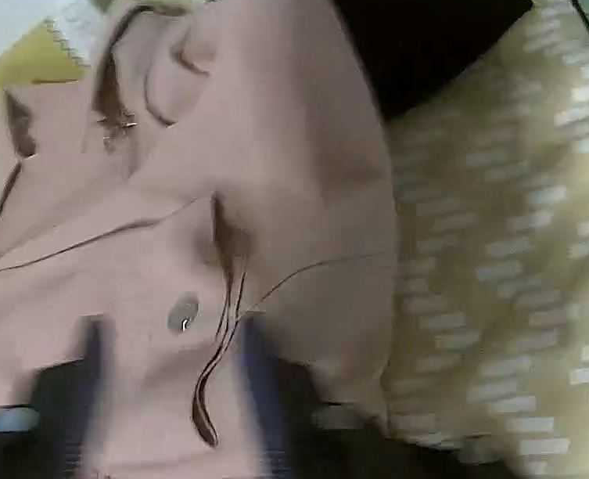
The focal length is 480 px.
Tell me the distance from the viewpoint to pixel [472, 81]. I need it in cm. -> 18.4
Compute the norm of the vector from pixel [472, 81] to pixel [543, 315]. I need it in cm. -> 9.5
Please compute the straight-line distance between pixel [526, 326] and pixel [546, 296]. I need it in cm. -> 1.2
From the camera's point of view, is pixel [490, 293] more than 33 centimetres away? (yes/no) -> no
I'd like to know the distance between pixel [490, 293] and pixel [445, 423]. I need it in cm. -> 4.7
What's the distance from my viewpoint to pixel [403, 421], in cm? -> 16.3
